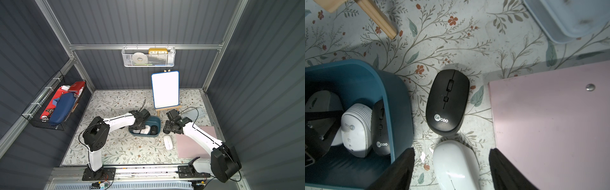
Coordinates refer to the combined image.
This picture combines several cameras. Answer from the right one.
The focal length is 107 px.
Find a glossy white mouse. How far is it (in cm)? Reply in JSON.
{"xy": [456, 165], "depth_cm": 15.4}
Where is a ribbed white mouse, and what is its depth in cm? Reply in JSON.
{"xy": [354, 129], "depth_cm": 18.6}
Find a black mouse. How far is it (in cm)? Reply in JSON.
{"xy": [380, 128], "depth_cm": 17.5}
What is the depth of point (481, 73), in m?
0.166
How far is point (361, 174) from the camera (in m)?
0.171
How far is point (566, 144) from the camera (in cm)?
13.8
